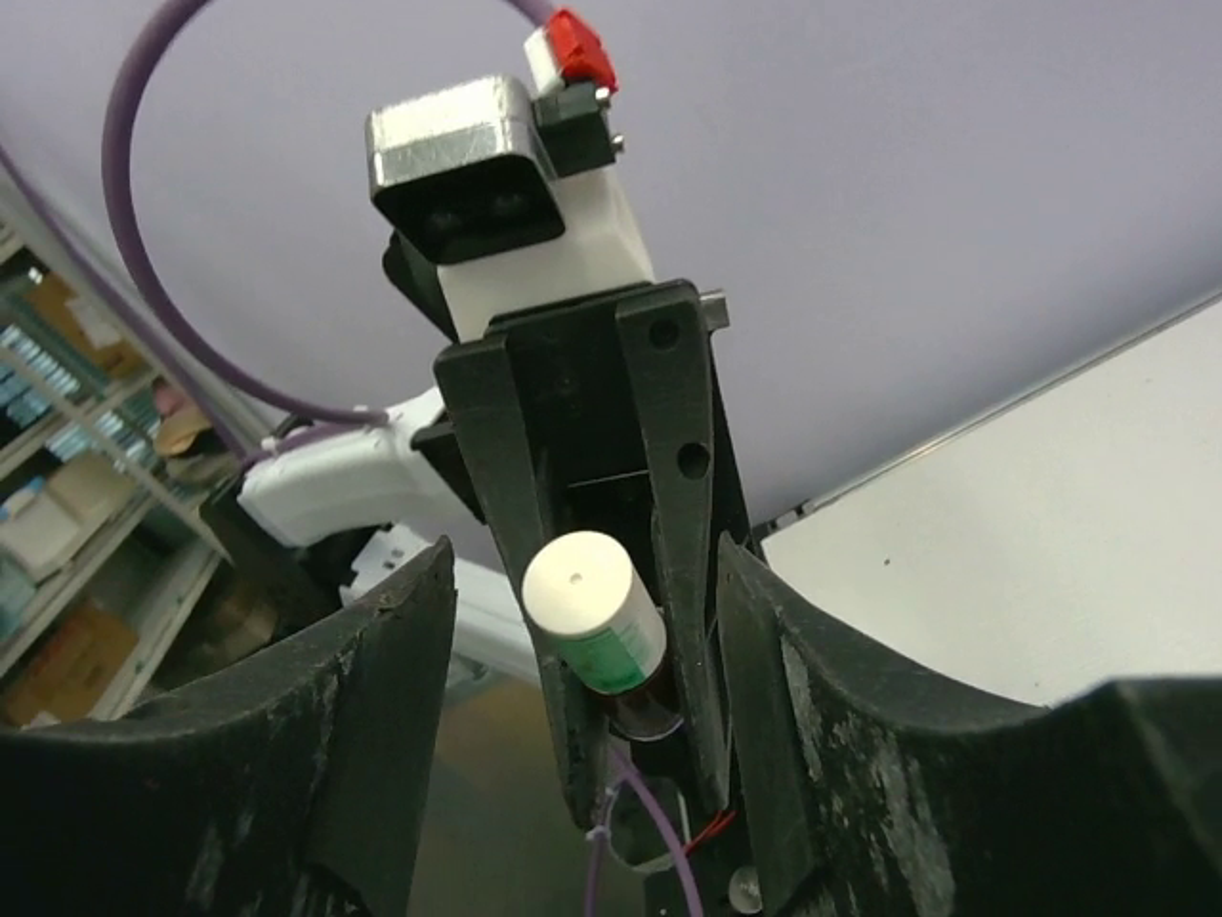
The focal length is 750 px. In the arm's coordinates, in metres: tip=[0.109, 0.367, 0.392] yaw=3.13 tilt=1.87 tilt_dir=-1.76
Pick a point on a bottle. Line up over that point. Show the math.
Bottle: at (587, 600)
Spot straight below the gripper: (590, 567)
Offset right in the picture ≈ -0.002 m
Offset up in the picture ≈ -0.006 m
Picture right, in the arm's axes = (cos(yaw), sin(yaw)) = (cos(3.13), sin(3.13)) = (-1.000, 0.012)
Picture up, in the arm's axes = (-sin(yaw), cos(yaw)) = (-0.012, -1.000)
Move = offset right * picture right + offset up * picture up = -0.002 * (-1.000, 0.012) + (-0.006) * (-0.012, -1.000) = (0.002, 0.006) m
New position = tip + move = (0.109, 0.367) + (0.002, 0.006) = (0.111, 0.373) m
Distance to move = sqrt(0.002^2 + 0.006^2) = 0.006 m
Already lined up (within 0.02 m)? 0.006 < 0.02, so yes
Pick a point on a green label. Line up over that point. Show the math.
Green label: at (600, 658)
Spot straight below the gripper: (590, 567)
Offset right in the picture ≈ -0.007 m
Offset up in the picture ≈ -0.008 m
Picture right, in the arm's axes = (cos(yaw), sin(yaw)) = (cos(3.13), sin(3.13)) = (-1.000, 0.012)
Picture up, in the arm's axes = (-sin(yaw), cos(yaw)) = (-0.012, -1.000)
Move = offset right * picture right + offset up * picture up = -0.007 * (-1.000, 0.012) + (-0.008) * (-0.012, -1.000) = (0.007, 0.008) m
New position = tip + move = (0.109, 0.367) + (0.007, 0.008) = (0.116, 0.375) m
Distance to move = sqrt(0.007^2 + 0.008^2) = 0.011 m
Already lined up (within 0.02 m)? 0.011 < 0.02, so yes
